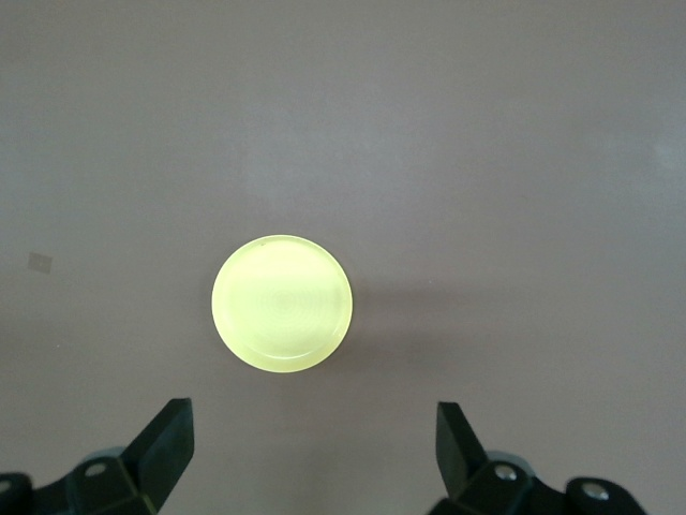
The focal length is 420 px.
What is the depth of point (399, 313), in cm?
56.9
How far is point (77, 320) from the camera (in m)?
0.564
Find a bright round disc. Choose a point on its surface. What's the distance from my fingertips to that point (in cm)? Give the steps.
Where the fingertips would meet: pixel (318, 410), depth ≈ 16.4 cm
Bright round disc: pixel (282, 297), depth ≈ 56.2 cm
Ahead = object depth − fingertip depth = 56.2 − 16.4 = 39.8 cm
Right of the fingertips ≈ -7.5 cm
Down from the fingertips ≈ -0.8 cm
Total distance = √(ahead² + right² + down²) = √(39.8² + (-7.5)² + (-0.8)²) = 40.5 cm
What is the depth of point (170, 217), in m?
0.553
